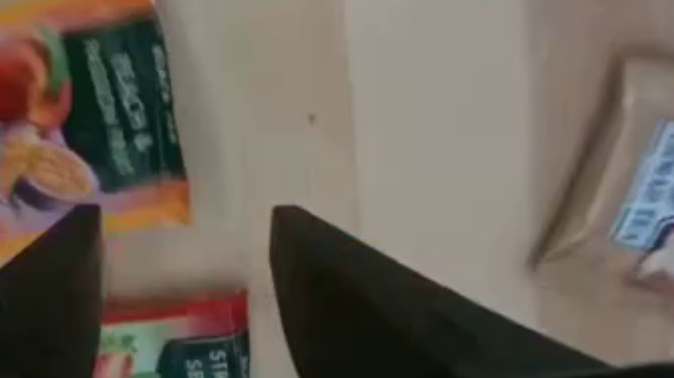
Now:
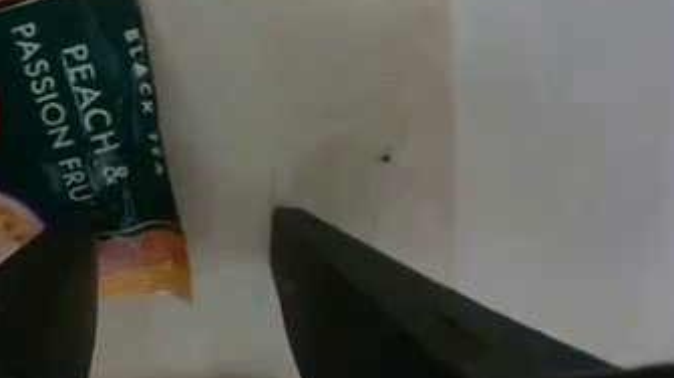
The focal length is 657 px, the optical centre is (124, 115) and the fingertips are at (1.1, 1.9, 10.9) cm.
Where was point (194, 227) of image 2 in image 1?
[193, 174]
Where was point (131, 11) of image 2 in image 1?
[158, 38]
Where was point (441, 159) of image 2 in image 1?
[347, 120]
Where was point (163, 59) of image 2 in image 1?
[178, 60]
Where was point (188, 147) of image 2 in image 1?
[191, 115]
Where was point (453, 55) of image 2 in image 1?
[349, 54]
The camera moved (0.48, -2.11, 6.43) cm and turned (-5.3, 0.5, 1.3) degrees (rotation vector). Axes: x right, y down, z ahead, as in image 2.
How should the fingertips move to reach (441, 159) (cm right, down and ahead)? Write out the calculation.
Same point in image 1: (347, 120)
Lens distortion: small
With the camera's turn undone = (347, 120) rotated by (5.3, -0.5, -1.3) degrees = (341, 54)
Disparity in y = 54 − 159 = -105 px
Pixels from centre = 54 − 115 = -61 px
Depth = (focal length × move down − pixels from centre × move ahead) / disparity = (657 × (-2.11) − (-61) × 6.43) / (-105) = (-1386.27 − (-392.23)) / (-105) = -994.04 / (-105) = 9.5 cm
Right of the camera = (x − centre x) × depth / focal length = (441 − 124) × 9.5 / 657 = 4.6 cm
Down from the camera = (y − centre y) × depth / focal length = (159 − 115) × 9.5 / 657 = 0.6 cm
Offset = (right, down, depth) − fingertips = (4.6, 0.6, 9.5) − (1.1, 1.9, 10.9) = (3.5, -1.3, -1.4) cm
Would closing now pinch that exact spot? maybe
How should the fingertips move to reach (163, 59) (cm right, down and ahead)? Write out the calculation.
Same point in image 1: (178, 60)
Lens distortion: small
With the camera's turn undone = (178, 60) rotated by (5.3, -0.5, -1.3) degrees = (171, -3)
Disparity in y = -3 − 59 = -62 px
Pixels from centre = -3 − 115 = -118 px
Depth = (focal length × move down − pixels from centre × move ahead) / disparity = (657 × (-2.11) − (-118) × 6.43) / (-62) = (-1386.27 − (-758.74)) / (-62) = -627.53 / (-62) = 10.1 cm
Right of the camera = (x − centre x) × depth / focal length = (163 − 124) × 10.1 / 657 = 0.6 cm
Down from the camera = (y − centre y) × depth / focal length = (59 − 115) × 10.1 / 657 = -0.9 cm
Offset = (right, down, depth) − fingertips = (0.6, -0.9, 10.1) − (1.1, 1.9, 10.9) = (-0.5, -2.8, -0.8) cm
Would closing now pinch that exact spot? no
